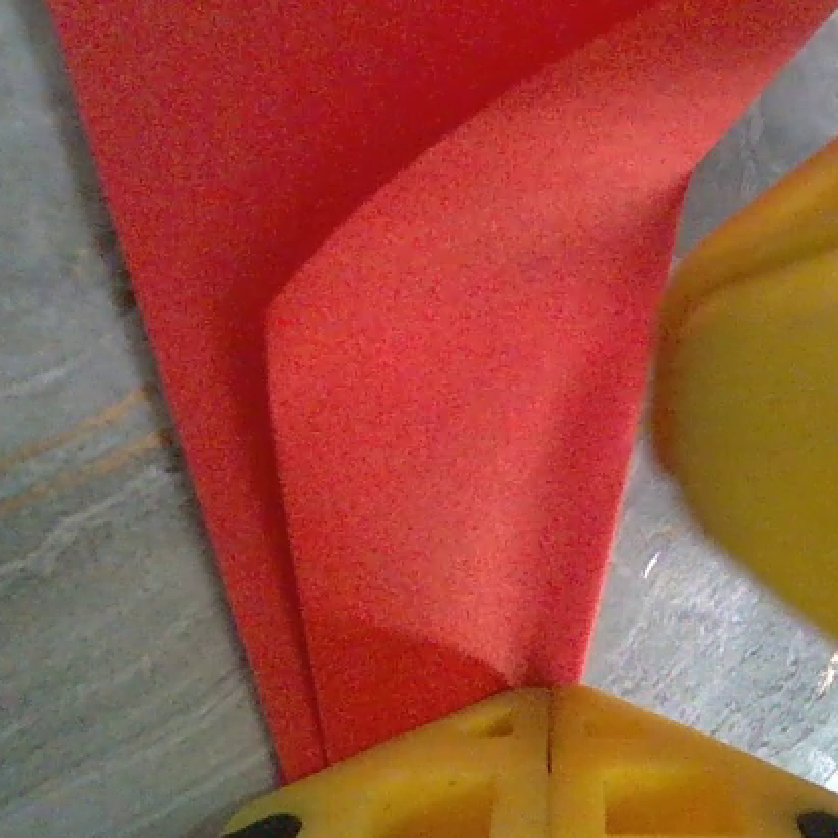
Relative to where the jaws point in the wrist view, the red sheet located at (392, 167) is 63 mm up.
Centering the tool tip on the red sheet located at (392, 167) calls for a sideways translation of 12 mm left.
